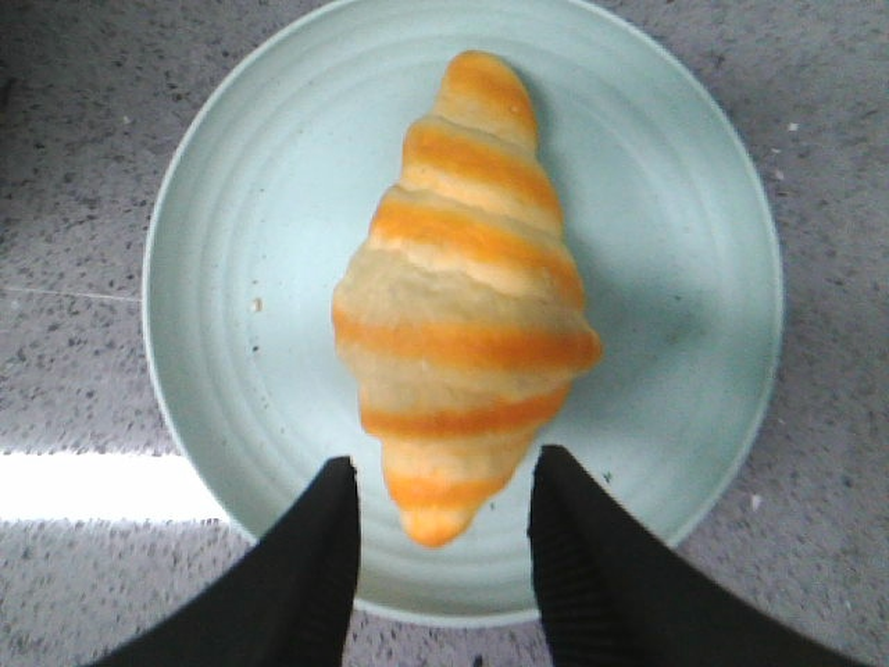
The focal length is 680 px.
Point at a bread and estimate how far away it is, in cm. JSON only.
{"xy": [464, 334], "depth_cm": 19.0}
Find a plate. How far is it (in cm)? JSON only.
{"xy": [285, 163], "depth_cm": 23.3}
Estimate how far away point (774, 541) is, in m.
0.255
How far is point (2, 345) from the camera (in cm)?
22.7
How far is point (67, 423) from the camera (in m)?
0.229
